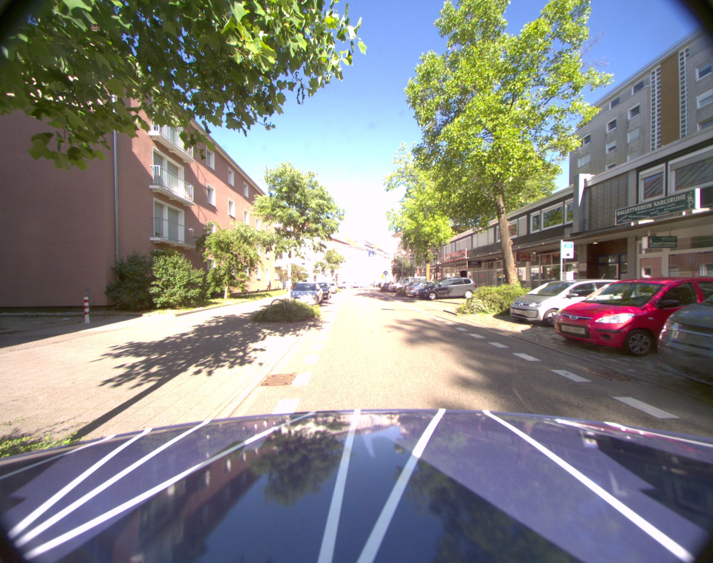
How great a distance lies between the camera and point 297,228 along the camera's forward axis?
11.8 meters

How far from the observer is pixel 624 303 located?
20.9ft

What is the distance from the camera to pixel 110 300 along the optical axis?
10.4 meters

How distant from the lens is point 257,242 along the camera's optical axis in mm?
9710

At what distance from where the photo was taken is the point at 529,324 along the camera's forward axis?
8317mm

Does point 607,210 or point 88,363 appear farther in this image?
point 607,210

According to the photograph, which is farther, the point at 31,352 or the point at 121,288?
the point at 121,288

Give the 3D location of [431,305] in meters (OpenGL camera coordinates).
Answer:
(4.76, -1.40, -16.22)

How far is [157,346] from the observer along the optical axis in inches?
255

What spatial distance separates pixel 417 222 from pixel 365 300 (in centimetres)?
930

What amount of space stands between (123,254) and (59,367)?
914 cm

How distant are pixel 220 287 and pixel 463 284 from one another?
59.2 ft

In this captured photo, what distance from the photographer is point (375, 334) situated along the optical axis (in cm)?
786

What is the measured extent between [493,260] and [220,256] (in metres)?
23.8

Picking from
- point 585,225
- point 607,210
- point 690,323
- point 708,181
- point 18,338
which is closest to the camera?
point 690,323

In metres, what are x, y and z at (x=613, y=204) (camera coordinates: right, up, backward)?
(13.60, 4.21, -13.31)

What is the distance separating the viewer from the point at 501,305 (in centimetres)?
1076

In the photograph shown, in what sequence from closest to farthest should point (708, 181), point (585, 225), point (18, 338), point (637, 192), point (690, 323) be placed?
point (690, 323) < point (18, 338) < point (708, 181) < point (637, 192) < point (585, 225)

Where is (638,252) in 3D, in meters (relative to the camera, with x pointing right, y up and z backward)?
(13.72, 1.54, -12.24)

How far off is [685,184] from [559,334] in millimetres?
11667

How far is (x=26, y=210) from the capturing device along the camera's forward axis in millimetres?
10677

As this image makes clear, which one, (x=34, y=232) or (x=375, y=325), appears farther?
(x=34, y=232)

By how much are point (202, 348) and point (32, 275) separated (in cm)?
1109
